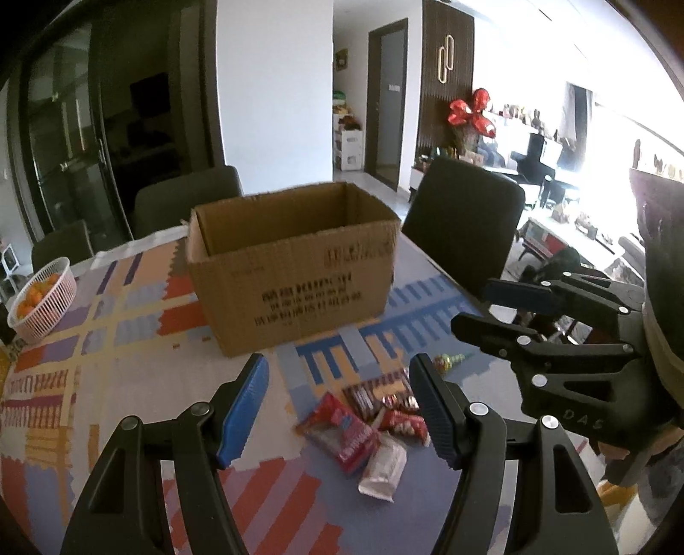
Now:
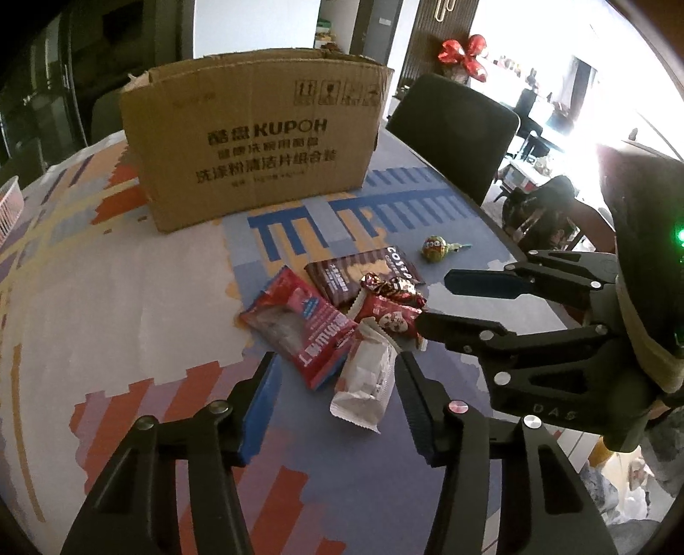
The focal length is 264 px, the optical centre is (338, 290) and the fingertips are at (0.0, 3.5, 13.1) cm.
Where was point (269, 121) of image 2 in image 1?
[307, 281]
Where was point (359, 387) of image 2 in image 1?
[378, 474]
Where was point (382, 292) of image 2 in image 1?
[397, 408]
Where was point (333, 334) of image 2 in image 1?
[362, 440]
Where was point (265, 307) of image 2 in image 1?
[315, 422]
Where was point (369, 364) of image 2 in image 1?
[384, 461]
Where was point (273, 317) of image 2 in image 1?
[321, 430]
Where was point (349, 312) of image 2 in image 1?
[373, 424]
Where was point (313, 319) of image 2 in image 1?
[348, 430]
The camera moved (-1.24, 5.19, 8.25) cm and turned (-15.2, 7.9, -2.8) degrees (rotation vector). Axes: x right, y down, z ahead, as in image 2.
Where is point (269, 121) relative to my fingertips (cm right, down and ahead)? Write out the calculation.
Same point in image 1: (307, 281)
Lens distortion: too large to triangulate
Estimated depth ~ 17.2 cm
Right of the camera ~ -5.4 cm
Down from the camera ~ -13.4 cm
From the fingertips = (right, down, depth) - fingertips = (-5.4, -13.4, 17.2) - (0.0, 3.5, 13.1) = (-5.4, -16.9, 4.1) cm
Between the fingers? no
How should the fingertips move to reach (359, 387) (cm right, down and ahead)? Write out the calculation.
Same point in image 1: (378, 474)
Lens distortion: too large to triangulate
Estimated depth ~ 13.4 cm
Right of the camera ~ 1.1 cm
Down from the camera ~ 5.2 cm
From the fingertips = (right, down, depth) - fingertips = (1.1, 5.2, 13.4) - (0.0, 3.5, 13.1) = (1.1, 1.7, 0.3) cm
Between the fingers? maybe
